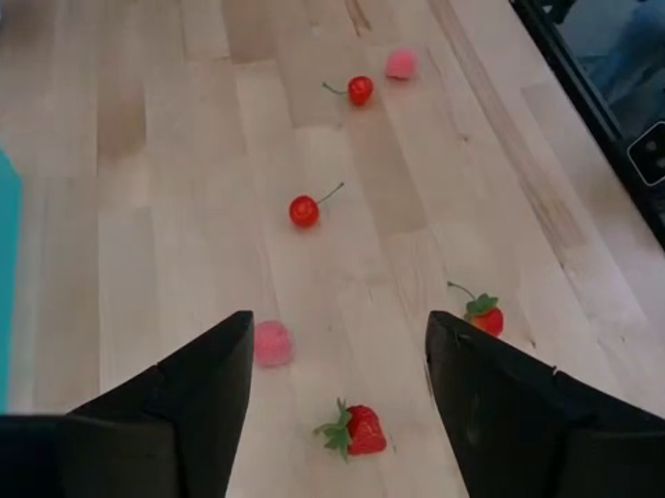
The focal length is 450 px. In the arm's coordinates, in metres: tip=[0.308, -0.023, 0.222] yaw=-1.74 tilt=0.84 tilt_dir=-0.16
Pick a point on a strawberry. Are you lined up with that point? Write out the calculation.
Strawberry: at (356, 429)
Spot straight below the gripper: (324, 437)
Gap right in the picture ≈ 0.021 m
Gap up in the picture ≈ 0.003 m
Picture right, in the arm's axes = (cos(yaw), sin(yaw)) = (cos(-1.74), sin(-1.74)) = (-0.168, -0.986)
Picture up, in the arm's axes = (-sin(yaw), cos(yaw)) = (0.986, -0.168)
Move = gap right × picture right + gap up × picture up = 0.021 × (-0.168, -0.986) + 0.003 × (0.986, -0.168) = (-0.001, -0.021) m
New position = tip + move = (0.308, -0.023) + (-0.001, -0.021) = (0.307, -0.044) m
Distance to move = √((-0.001)² + (-0.021)²) = 0.021 m
Lined up (within 0.02 m)? 0.021 ≥ 0.02, so no
